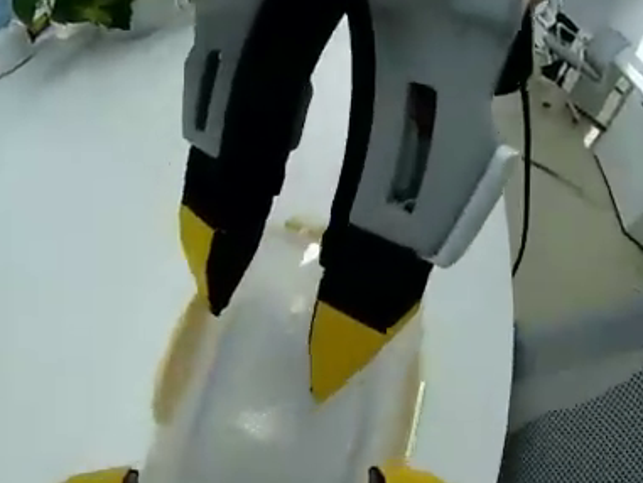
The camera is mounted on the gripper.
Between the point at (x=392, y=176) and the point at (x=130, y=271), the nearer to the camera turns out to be the point at (x=392, y=176).
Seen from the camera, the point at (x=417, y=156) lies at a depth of 2.8 inches.
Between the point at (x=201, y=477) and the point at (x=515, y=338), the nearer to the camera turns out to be the point at (x=201, y=477).
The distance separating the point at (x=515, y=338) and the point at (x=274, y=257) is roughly 8.6 inches.
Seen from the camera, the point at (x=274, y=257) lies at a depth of 10.4 inches.
